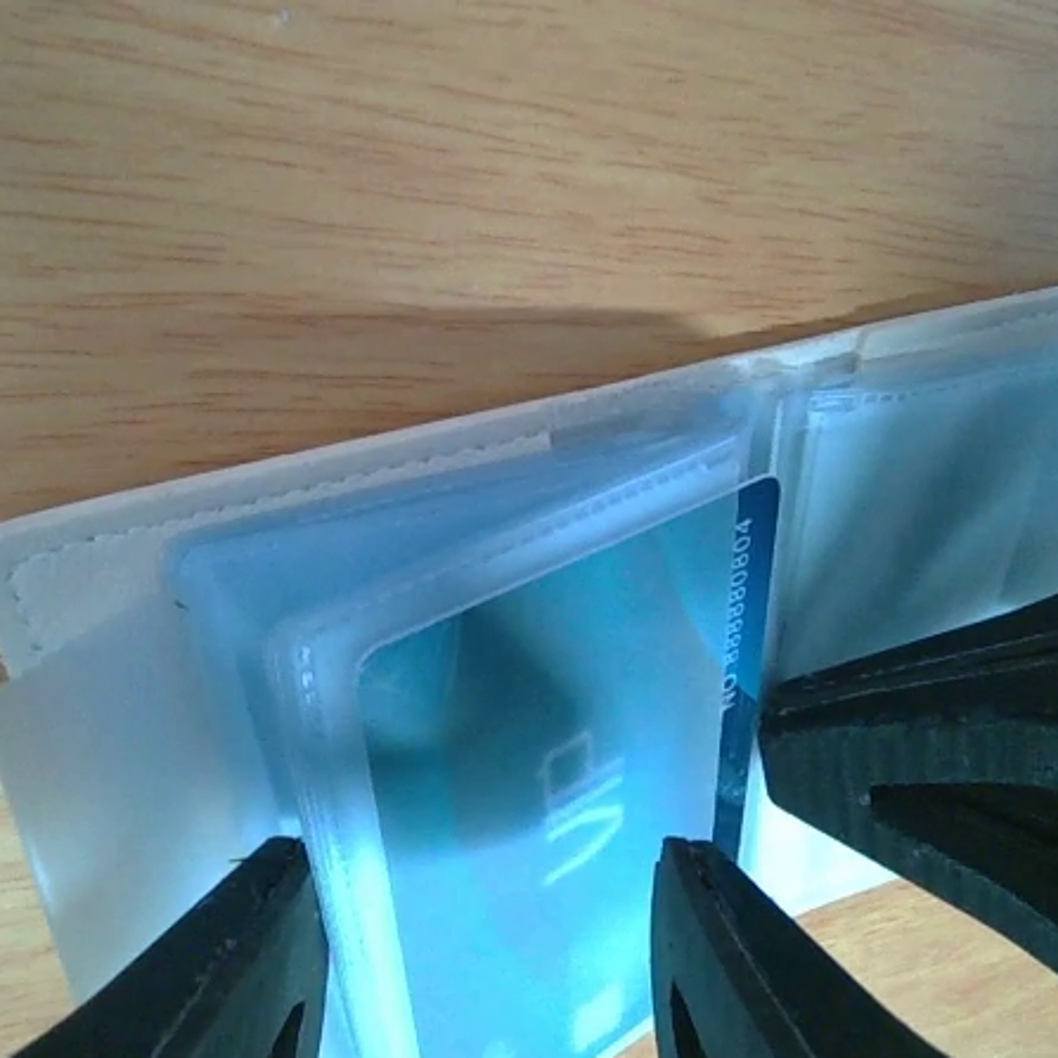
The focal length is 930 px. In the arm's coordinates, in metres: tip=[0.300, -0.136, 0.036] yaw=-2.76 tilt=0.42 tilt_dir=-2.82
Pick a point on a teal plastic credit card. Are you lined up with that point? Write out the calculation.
Teal plastic credit card: at (540, 808)
Going straight down, the gripper lands at: (470, 852)
Offset right in the picture ≈ 0.009 m
Offset up in the picture ≈ 0.002 m
Picture right, in the arm's axes = (cos(yaw), sin(yaw)) = (cos(-2.76), sin(-2.76)) = (-0.928, -0.372)
Picture up, in the arm's axes = (-sin(yaw), cos(yaw)) = (0.372, -0.928)
Move = offset right × picture right + offset up × picture up = 0.009 × (-0.928, -0.372) + 0.002 × (0.372, -0.928) = (-0.008, -0.005) m
Target = tip + move = (0.300, -0.136) + (-0.008, -0.005) = (0.292, -0.141) m
Length of the move = √((-0.008)² + (-0.005)²) = 0.009 m
Lined up (within 0.02 m)? 0.009 < 0.02, so yes
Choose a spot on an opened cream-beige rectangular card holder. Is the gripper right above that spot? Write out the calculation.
Opened cream-beige rectangular card holder: at (93, 557)
Going straight down, the gripper lands at: (470, 852)
Offset right in the picture ≈ -0.031 m
Offset up in the picture ≈ 0.033 m
Picture right, in the arm's axes = (cos(yaw), sin(yaw)) = (cos(-2.76), sin(-2.76)) = (-0.928, -0.372)
Picture up, in the arm's axes = (-sin(yaw), cos(yaw)) = (0.372, -0.928)
Move = offset right × picture right + offset up × picture up = -0.031 × (-0.928, -0.372) + 0.033 × (0.372, -0.928) = (0.041, -0.019) m
Target = tip + move = (0.300, -0.136) + (0.041, -0.019) = (0.341, -0.155) m
Length of the move = √(0.041² + (-0.019)²) = 0.045 m
Lined up (within 0.02 m)? 0.045 ≥ 0.02, so no
